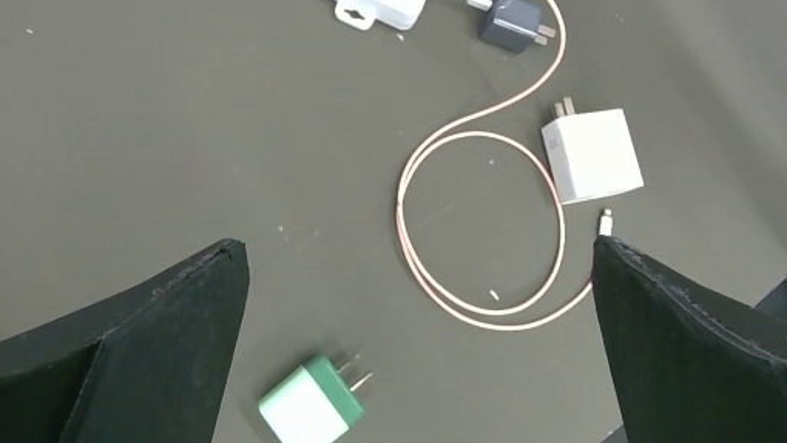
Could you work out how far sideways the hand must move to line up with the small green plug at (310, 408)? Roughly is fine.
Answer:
57 millimeters left
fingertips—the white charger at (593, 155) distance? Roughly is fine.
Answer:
285 millimeters
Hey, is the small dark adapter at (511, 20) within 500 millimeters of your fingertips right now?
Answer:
yes
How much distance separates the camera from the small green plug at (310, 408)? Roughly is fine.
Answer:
323 millimeters
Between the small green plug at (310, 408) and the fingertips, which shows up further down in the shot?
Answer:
the small green plug at (310, 408)
